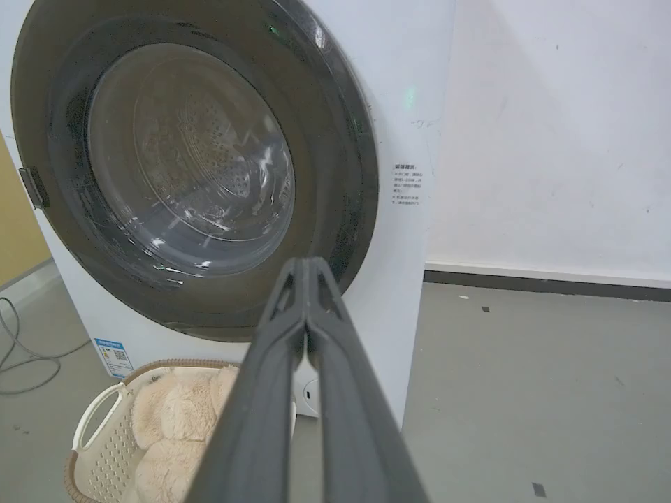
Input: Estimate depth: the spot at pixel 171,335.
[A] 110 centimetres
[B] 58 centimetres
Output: B
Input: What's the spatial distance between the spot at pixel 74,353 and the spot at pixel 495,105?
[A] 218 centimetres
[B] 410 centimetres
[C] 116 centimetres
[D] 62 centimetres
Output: C
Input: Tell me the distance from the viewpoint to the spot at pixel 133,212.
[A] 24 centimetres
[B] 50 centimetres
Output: B
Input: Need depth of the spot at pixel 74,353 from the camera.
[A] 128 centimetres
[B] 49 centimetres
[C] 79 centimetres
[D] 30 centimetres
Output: C
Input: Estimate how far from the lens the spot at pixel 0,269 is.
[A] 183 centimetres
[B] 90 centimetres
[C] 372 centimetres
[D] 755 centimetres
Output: B
